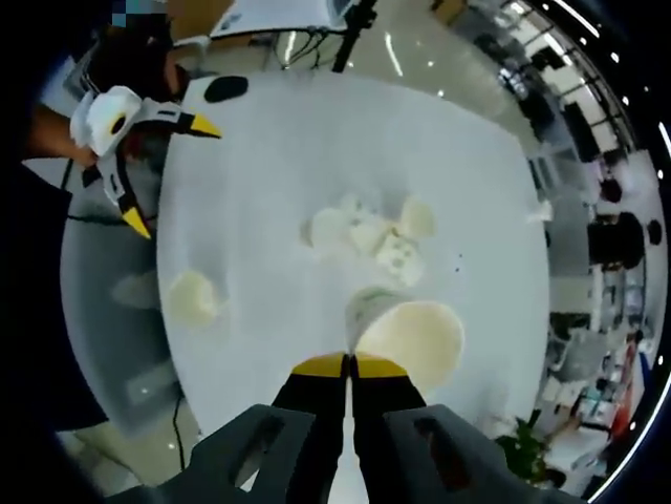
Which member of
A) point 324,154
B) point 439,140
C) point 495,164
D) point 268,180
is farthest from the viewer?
point 495,164

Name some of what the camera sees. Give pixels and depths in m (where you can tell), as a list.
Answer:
- paper cup [411, 338]
- grey chair [105, 316]
- lone cup [194, 297]: 0.234 m

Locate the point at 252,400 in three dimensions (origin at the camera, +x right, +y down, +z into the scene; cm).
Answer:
(-16.7, 25.6, 30.2)

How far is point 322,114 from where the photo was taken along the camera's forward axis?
0.393m

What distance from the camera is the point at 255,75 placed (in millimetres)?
355

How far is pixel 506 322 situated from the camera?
50.9 centimetres

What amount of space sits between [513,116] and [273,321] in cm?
405.6

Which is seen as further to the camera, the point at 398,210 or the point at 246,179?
the point at 398,210

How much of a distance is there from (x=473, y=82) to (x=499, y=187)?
9.508 feet

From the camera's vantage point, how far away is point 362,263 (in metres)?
0.387

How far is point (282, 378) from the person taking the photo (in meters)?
0.325

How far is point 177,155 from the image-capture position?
298 mm

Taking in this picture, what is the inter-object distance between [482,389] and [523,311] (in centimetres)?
28.9

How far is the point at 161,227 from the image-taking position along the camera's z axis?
0.932 ft

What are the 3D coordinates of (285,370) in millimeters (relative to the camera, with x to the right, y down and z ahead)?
(-104, 195, 329)

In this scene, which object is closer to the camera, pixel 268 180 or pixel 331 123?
pixel 268 180

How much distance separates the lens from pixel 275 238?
0.346 meters

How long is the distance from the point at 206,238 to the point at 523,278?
2.785 feet
